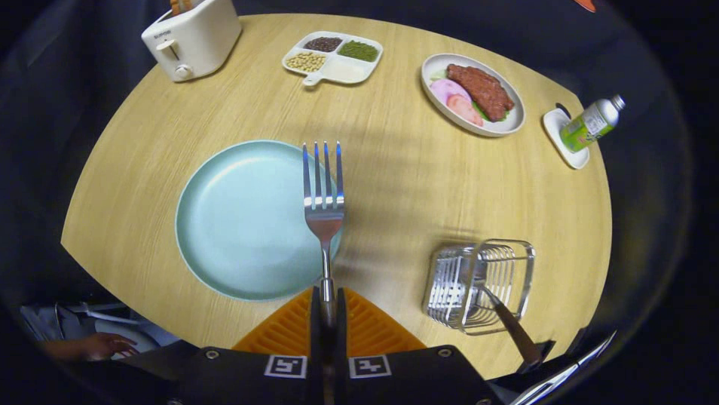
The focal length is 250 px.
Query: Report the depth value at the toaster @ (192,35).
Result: 0.234 m or so.
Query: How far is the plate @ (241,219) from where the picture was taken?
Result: Around 0.271 m.
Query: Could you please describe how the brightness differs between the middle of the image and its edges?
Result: The middle of the image is brightly lit, while the edges are very dark.
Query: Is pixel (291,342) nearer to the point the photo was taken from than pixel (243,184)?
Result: Yes
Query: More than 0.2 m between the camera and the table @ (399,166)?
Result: Yes
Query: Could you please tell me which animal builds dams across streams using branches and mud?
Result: The beaver
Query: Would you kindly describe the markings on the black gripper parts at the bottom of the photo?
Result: Each one has a square black-and-white marker printed on it.
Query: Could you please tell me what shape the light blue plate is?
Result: Round
